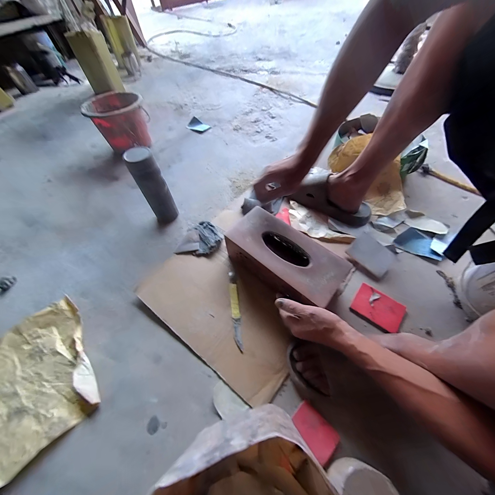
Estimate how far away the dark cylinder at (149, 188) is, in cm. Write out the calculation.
Endpoints: (133, 148), (170, 223)
True span ≈ 23.8 cm
Span in pixels = √((170 - 133)² + (223 - 148)²) = 84 px
Focal length ≈ 210 px
Depth = focal length × true span / span in pixels = 210 × 23.8 / 84 = 59.5 cm
